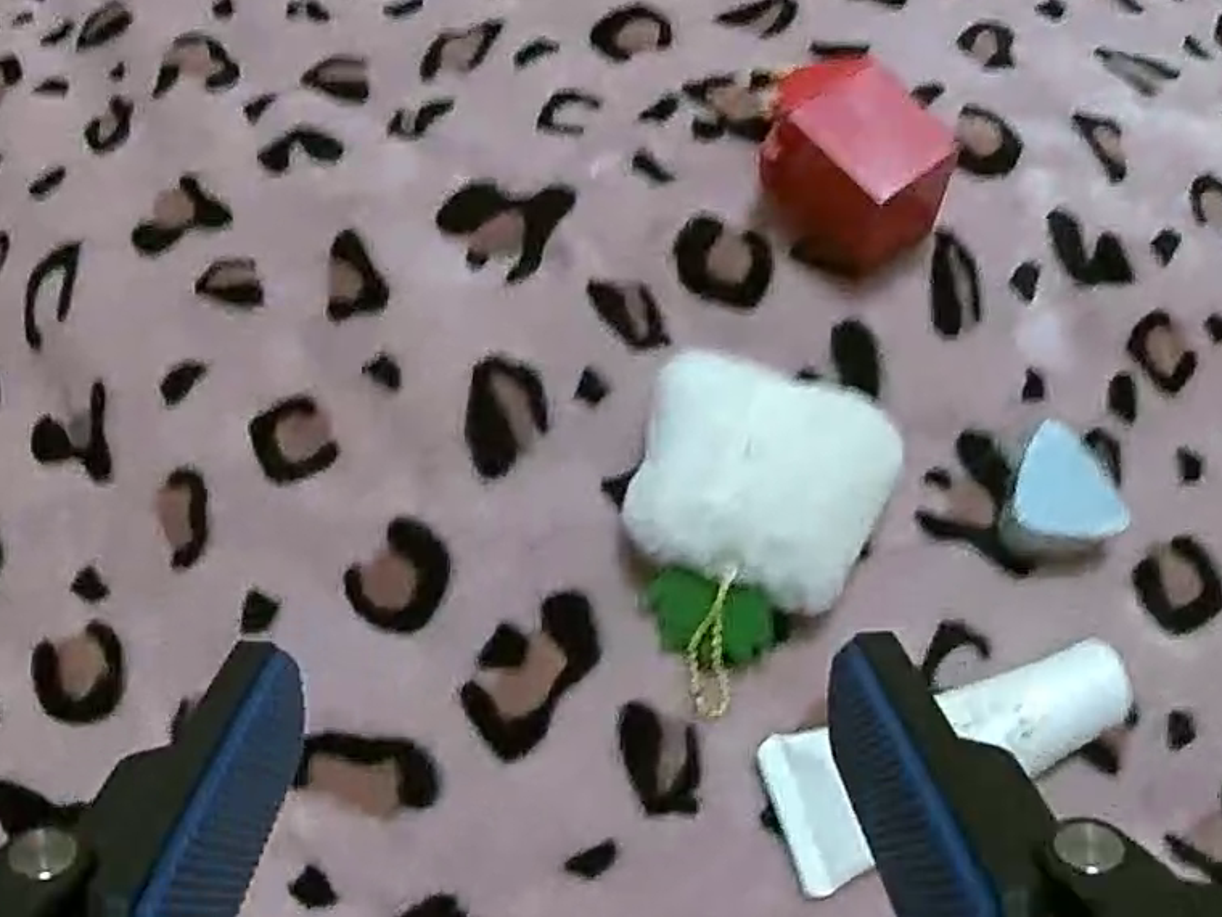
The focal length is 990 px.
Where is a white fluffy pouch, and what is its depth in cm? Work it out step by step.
Location: (767, 475)
Edge pixels: (645, 450), (878, 519)
Size in pixels = sqrt((878 - 645)^2 + (519 - 450)^2) = 243 px
Real size ≈ 6.8 cm
Depth = focal length * real size / size in pixels = 990 * 6.8 / 243 = 27.7 cm
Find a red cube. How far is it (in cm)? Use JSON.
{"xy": [856, 156], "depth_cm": 29.0}
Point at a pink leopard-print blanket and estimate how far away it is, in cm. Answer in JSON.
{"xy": [213, 214], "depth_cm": 34.1}
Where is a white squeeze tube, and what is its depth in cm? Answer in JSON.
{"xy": [1044, 708], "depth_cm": 23.6}
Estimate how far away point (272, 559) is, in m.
0.29
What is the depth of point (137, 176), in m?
0.35
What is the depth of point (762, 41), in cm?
37.9
